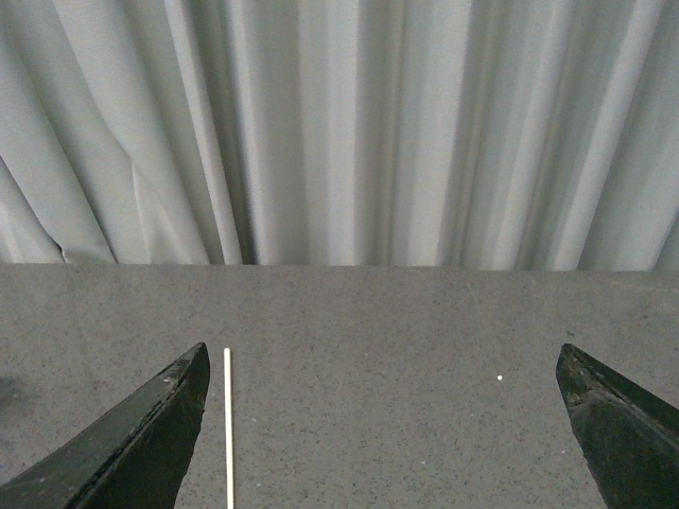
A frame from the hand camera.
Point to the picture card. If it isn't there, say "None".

None

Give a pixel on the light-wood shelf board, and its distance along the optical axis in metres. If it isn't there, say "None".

None

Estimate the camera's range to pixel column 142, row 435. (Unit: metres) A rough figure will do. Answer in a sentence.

It's roughly 0.07 meters from the lens.

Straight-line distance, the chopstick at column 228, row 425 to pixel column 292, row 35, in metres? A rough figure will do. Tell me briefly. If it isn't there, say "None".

Roughly 0.48 meters.

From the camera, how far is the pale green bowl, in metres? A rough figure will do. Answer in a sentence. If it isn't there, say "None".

None

